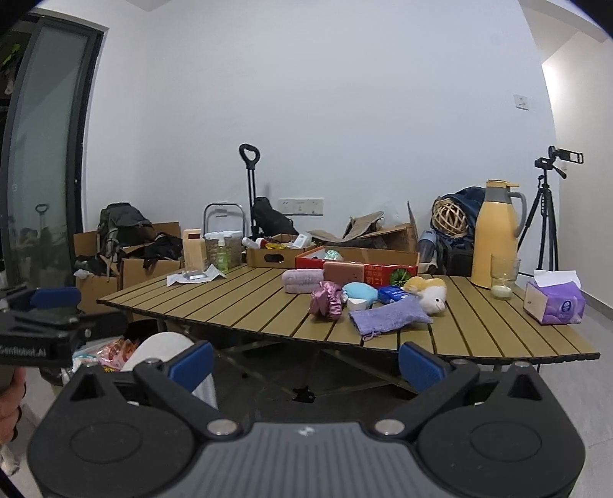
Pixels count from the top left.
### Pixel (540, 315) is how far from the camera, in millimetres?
434

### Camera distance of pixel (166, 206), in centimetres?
171.1

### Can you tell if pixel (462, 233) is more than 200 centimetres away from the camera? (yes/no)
No

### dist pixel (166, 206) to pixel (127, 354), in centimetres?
132.2

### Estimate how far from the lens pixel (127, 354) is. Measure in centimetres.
67.1

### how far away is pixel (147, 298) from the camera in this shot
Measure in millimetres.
649

